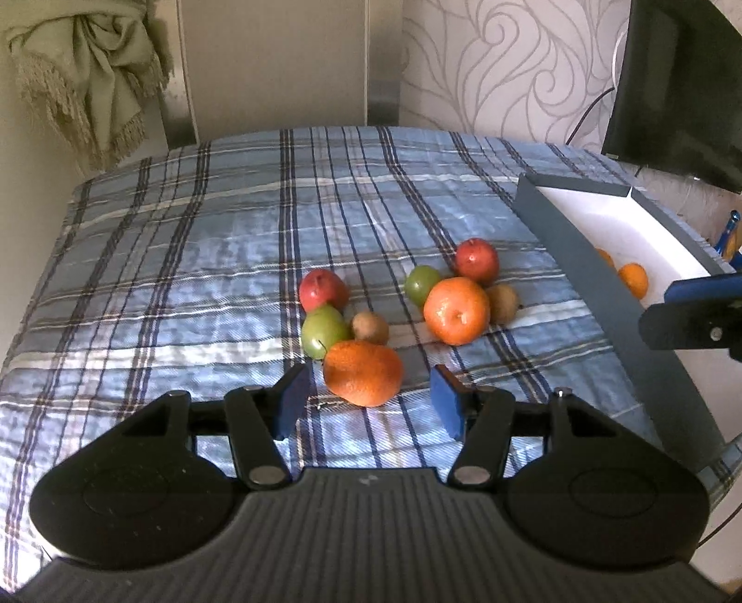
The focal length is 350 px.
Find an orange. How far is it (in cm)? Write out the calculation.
Pixel: (457, 306)
Edges: (433, 287), (481, 334)
Apparent size = √((481 - 433)² + (334 - 287)²) = 67 px
True size ≈ 3.9 cm
Depth = focal length · true size / apparent size = 350 · 3.9 / 67 = 20.4 cm
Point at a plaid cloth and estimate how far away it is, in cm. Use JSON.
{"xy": [168, 283], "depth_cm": 24.1}
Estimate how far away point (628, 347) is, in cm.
17.5
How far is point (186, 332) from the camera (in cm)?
20.7
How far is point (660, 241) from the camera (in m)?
0.281
